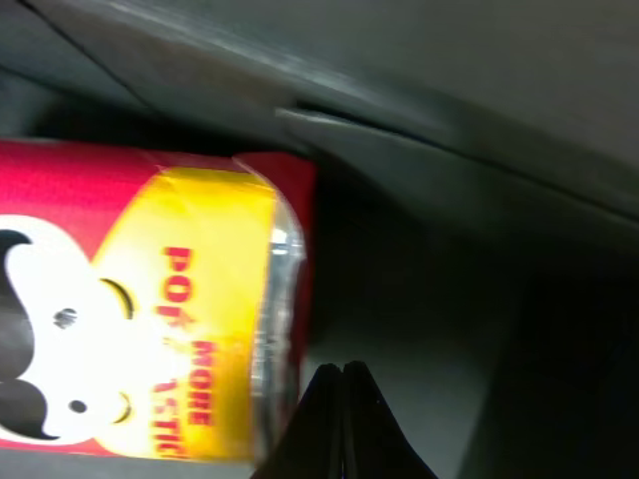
- Let me know the depth of point (414,242). Answer in metres. Digits only.
= 0.136
- Let me know the depth of point (11,441). Answer in metres. Digits only.
= 0.072
- Let me know the depth of point (318,431). Answer in metres. Digits only.
= 0.064
- Let me know the depth of point (23,143). Answer in metres. Digits only.
= 0.085
- Let me know the depth of point (167,240). Answer in metres. Digits only.
= 0.069
- Let me know the depth of point (37,151). Answer in metres. Digits only.
= 0.082
- How much distance separates the camera from point (618,297), in metres? Digits only.
= 0.091
